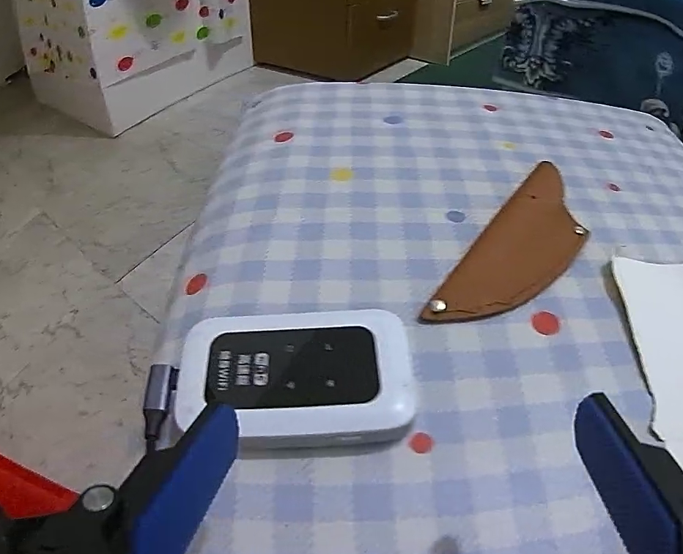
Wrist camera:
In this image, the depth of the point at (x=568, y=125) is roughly 36.0cm.
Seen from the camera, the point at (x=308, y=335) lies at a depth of 18.6cm.
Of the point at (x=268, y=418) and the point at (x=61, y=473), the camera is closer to the point at (x=268, y=418).
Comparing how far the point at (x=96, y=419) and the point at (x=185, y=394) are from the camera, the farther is the point at (x=96, y=419).
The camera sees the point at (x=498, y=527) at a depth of 14.2cm.
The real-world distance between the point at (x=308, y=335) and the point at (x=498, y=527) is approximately 10.8cm.
